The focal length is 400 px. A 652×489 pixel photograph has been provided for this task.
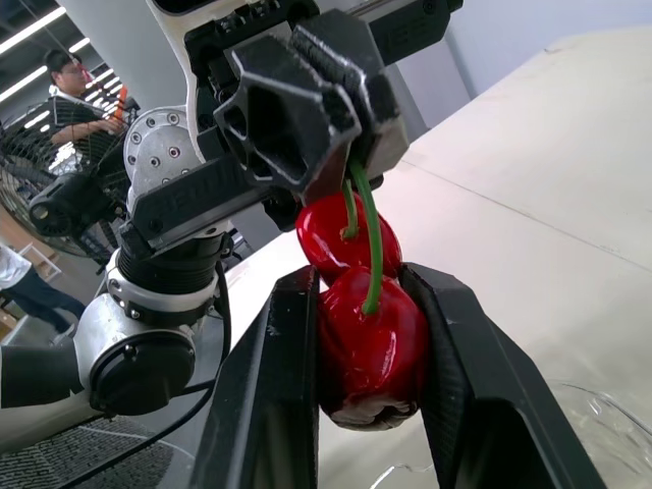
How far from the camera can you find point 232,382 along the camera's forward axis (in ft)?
0.198

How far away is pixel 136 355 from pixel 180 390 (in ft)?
0.152

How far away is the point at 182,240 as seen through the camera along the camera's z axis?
0.380 feet

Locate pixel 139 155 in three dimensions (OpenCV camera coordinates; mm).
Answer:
(-90, -43, 190)

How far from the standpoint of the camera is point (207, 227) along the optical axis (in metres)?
0.117

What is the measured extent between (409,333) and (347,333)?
0.43 inches

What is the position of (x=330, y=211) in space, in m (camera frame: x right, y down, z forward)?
(0.001, -0.008, 0.095)

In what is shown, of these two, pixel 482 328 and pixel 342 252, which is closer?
pixel 482 328

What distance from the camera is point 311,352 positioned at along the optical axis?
0.062 meters

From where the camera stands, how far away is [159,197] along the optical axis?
108 mm

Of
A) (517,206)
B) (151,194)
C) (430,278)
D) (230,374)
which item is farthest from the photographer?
(517,206)

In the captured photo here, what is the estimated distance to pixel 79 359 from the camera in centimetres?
24.4

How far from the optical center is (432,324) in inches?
2.81

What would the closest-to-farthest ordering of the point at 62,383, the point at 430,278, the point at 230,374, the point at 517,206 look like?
the point at 230,374, the point at 430,278, the point at 62,383, the point at 517,206

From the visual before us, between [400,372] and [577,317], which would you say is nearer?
[400,372]

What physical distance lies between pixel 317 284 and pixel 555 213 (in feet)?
1.321

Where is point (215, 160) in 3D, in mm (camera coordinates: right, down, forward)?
(-32, -24, 113)

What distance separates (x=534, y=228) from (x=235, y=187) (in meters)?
0.377

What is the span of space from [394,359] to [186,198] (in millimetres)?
74

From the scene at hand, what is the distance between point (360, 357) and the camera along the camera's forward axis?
69 mm

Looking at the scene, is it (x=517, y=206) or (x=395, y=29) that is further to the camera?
(x=517, y=206)

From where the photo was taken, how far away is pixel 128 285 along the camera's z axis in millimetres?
226

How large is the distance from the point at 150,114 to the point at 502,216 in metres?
0.381
